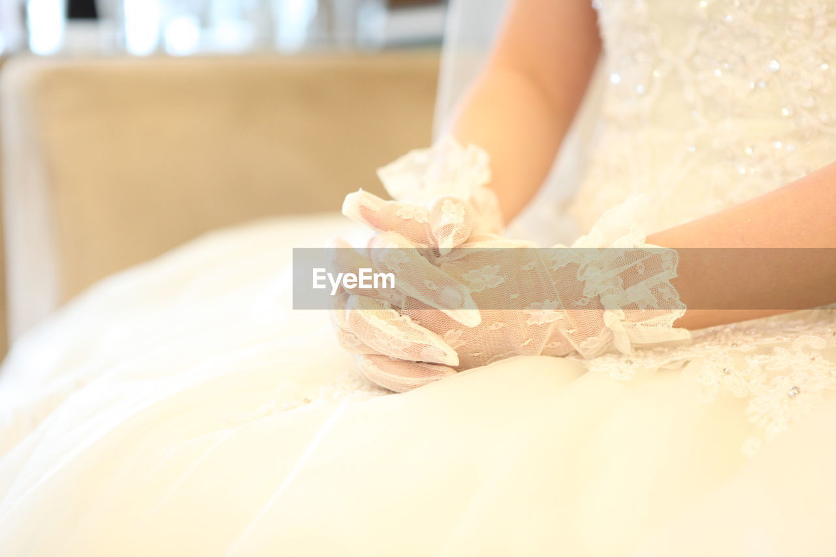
- Guess how far the white lace glove at (505, 304) is from the lens. [cm] Round it. Just the number.
= 56
